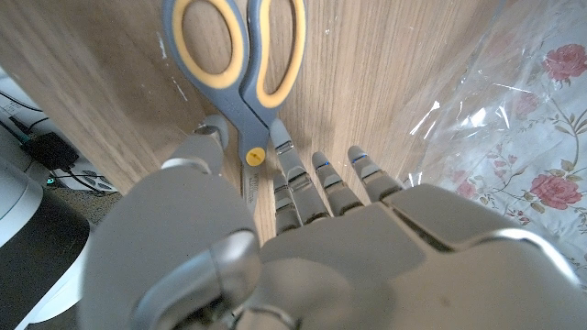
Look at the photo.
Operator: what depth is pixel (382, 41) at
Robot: That's 193mm.
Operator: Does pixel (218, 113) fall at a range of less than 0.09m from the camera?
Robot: no
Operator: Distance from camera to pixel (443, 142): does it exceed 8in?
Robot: yes
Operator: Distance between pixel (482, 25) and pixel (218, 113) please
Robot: Around 361mm, point to point.
